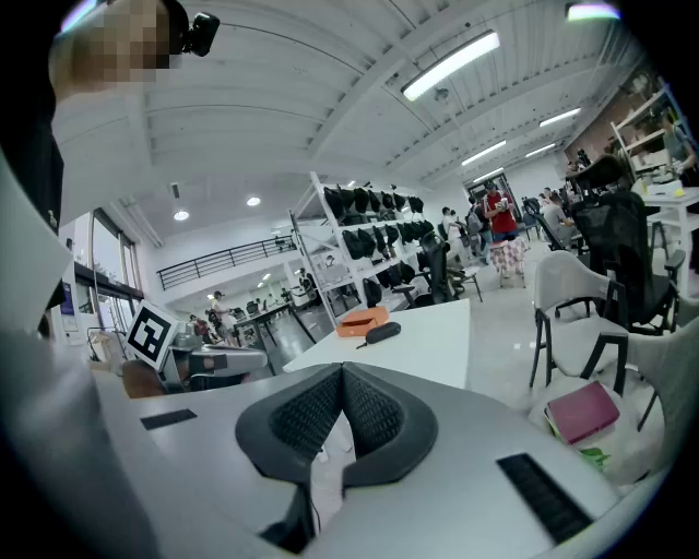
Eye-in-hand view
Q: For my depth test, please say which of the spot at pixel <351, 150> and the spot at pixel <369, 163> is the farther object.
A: The spot at pixel <369, 163>
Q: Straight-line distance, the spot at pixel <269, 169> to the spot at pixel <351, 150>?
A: 141 centimetres
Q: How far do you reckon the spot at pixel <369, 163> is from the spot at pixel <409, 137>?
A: 92 centimetres
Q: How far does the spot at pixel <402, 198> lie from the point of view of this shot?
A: 201 centimetres
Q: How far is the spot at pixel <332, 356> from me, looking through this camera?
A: 73 centimetres
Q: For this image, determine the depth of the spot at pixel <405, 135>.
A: 232 centimetres
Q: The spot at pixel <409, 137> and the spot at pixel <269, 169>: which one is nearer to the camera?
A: The spot at pixel <269, 169>
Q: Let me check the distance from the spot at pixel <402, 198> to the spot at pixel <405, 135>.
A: 155 centimetres
